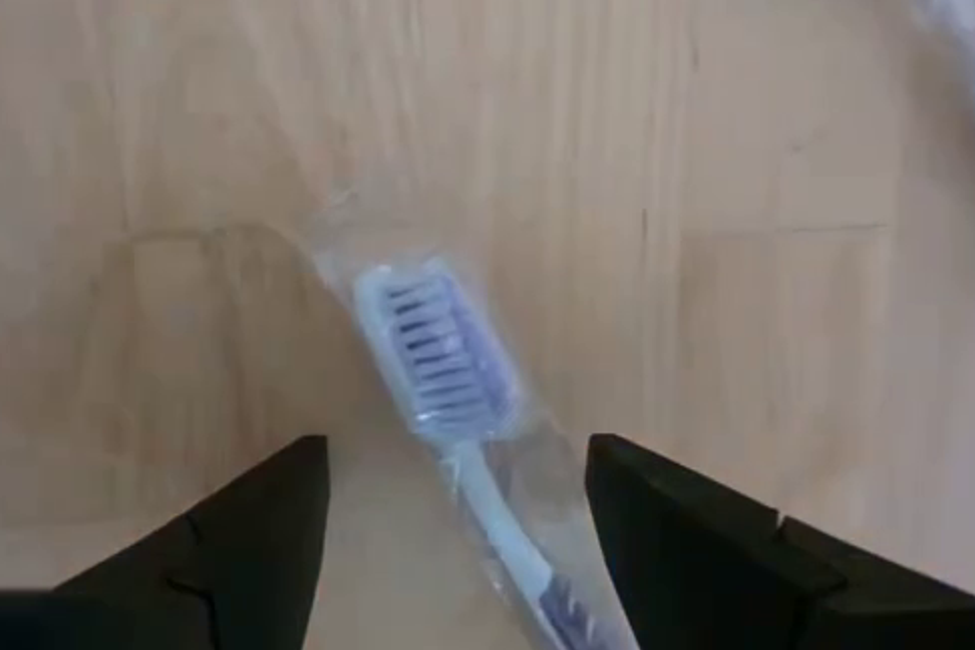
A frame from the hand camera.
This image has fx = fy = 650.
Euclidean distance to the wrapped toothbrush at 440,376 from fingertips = 0.6 inches
